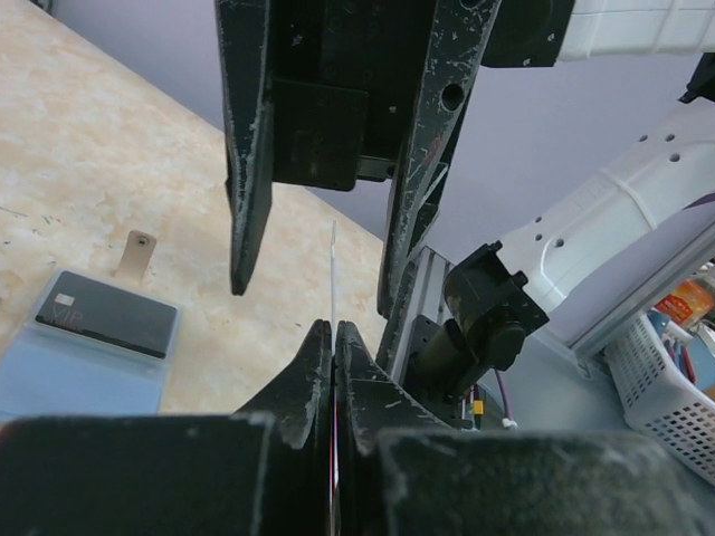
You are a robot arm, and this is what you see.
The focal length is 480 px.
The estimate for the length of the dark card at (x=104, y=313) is 9 centimetres.
